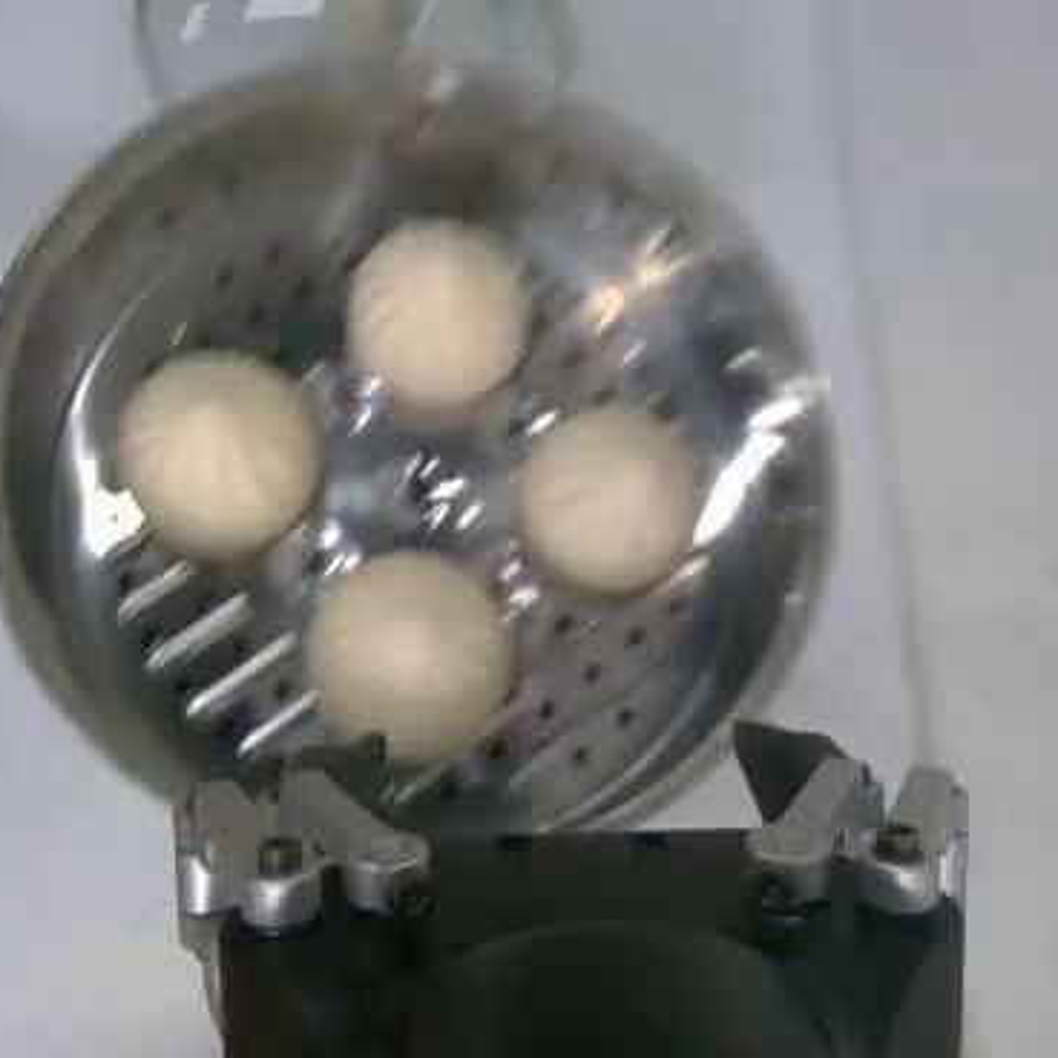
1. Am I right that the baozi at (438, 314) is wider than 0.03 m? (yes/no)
Yes.
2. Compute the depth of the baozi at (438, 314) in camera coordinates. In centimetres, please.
36.7 cm.
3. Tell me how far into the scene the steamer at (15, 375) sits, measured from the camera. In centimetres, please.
31.9 cm.
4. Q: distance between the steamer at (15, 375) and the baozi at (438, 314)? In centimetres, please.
15.0 cm.
